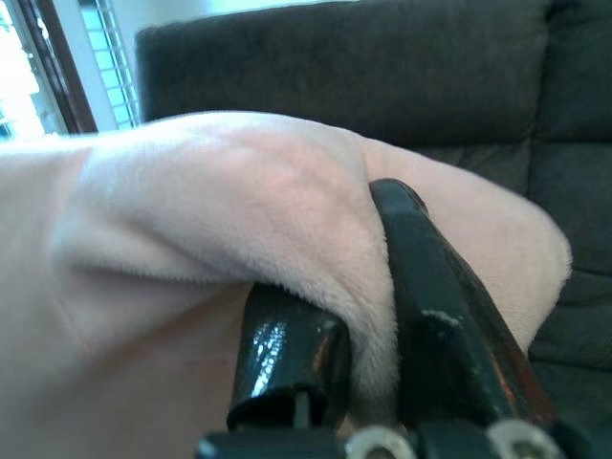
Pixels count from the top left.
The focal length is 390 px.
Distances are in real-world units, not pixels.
**What's the straight distance from the spot at pixel (459,198) over to the spot at pixel (183,140)? Reply in plain English.**
A string stretched from the spot at pixel (459,198) to the spot at pixel (183,140) would measure 7.0 cm.

**Which one's further back, the spot at pixel (459,198) or the spot at pixel (518,321)? Reply in plain English.**
In terms of distance to the camera, between the spot at pixel (459,198) and the spot at pixel (518,321) the larger belongs to the spot at pixel (459,198).

**the depth at the spot at pixel (460,200)? Reply in plain English.**
The camera's distance to the spot at pixel (460,200) comes out to 9.9 cm.

**Camera-wise, the spot at pixel (321,54) or the spot at pixel (111,261), which is closer? Reply in plain English.**
In the depth comparison of the spot at pixel (321,54) and the spot at pixel (111,261), the closer one is the spot at pixel (111,261).

**Along the viewing direction, how far away is the spot at pixel (30,310)? Reply in plain English.**
The spot at pixel (30,310) lies at roughly 8.3 cm from the camera.

